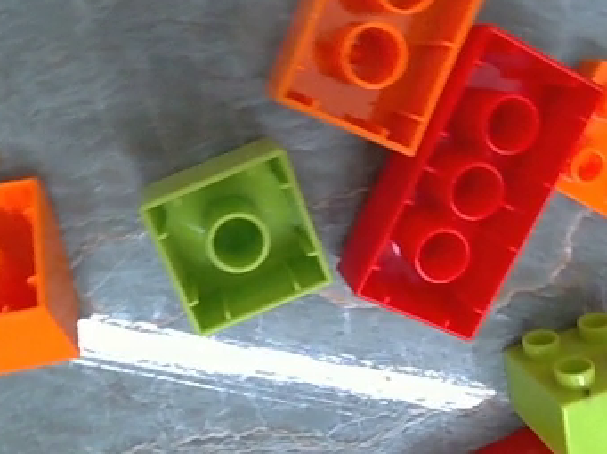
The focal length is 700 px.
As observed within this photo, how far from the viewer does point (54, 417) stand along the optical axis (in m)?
0.172

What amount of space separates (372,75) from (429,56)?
0.013 metres

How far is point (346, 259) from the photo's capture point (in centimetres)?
16.6

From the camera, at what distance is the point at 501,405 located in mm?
195

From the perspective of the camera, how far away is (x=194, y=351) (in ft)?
0.573

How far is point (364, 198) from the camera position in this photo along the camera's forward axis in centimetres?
17.2

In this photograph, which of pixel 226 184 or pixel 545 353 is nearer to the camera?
pixel 226 184

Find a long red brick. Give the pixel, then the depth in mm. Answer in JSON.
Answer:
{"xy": [465, 184], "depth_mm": 159}

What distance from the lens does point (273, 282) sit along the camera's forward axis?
0.153 m

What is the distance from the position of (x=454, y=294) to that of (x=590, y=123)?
0.048m

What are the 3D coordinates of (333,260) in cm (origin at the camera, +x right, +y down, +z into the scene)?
(0.7, 0.8, 17.4)

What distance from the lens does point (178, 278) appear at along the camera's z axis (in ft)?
0.474

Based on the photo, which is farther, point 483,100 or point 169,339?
point 169,339

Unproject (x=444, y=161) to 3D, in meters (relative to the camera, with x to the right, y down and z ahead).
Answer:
(0.031, -0.014, 0.154)

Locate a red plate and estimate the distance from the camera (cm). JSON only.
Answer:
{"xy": [509, 453], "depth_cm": 19.2}

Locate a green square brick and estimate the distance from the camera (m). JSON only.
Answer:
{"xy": [237, 235], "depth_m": 0.152}

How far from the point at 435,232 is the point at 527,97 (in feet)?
0.123

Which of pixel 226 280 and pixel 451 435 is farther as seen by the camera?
pixel 451 435

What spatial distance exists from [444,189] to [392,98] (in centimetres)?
2.3

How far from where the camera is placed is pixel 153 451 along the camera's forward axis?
0.180 meters
